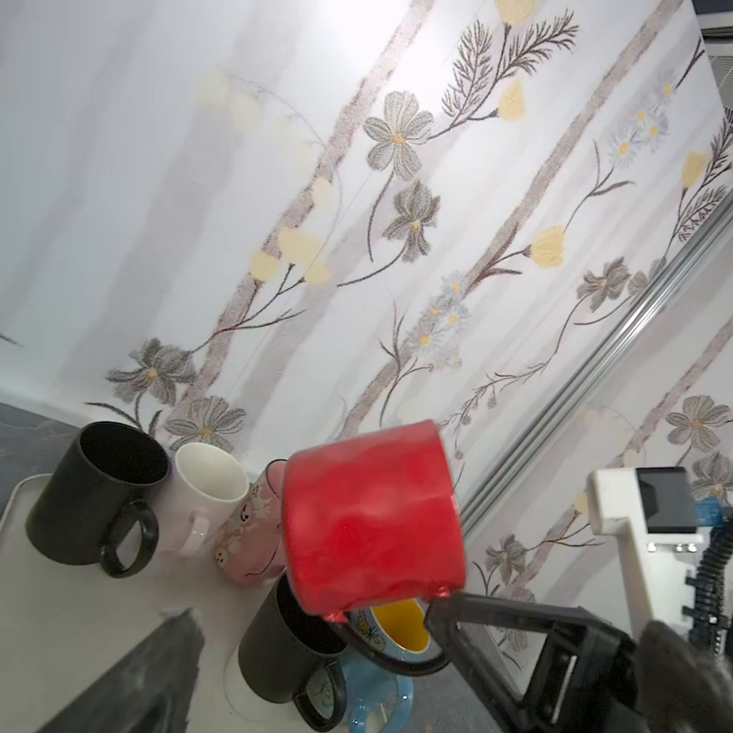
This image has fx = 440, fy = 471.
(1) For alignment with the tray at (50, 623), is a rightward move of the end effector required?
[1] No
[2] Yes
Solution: 1
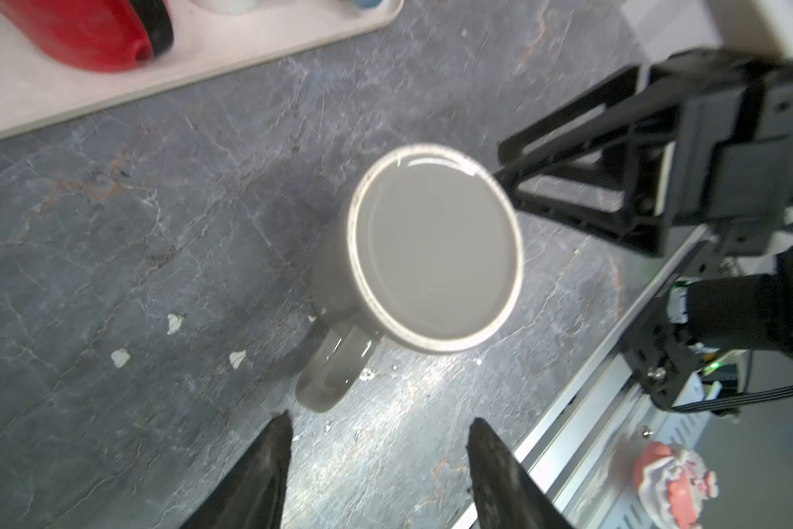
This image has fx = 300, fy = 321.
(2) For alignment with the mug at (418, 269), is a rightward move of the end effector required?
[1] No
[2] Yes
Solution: 2
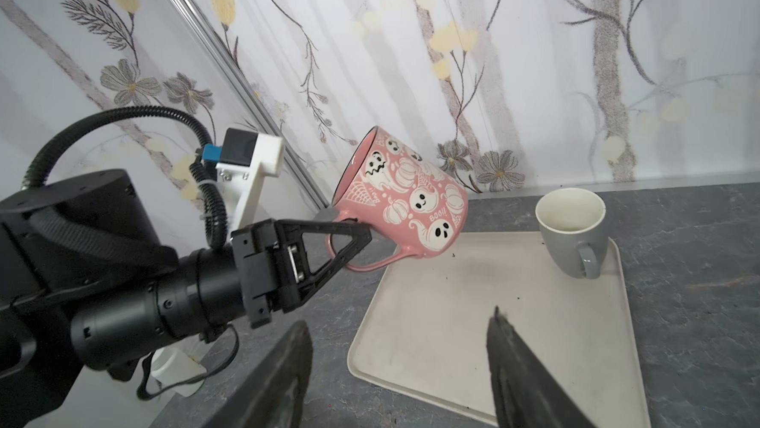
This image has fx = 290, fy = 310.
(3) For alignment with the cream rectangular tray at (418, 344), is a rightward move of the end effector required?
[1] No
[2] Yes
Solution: 2
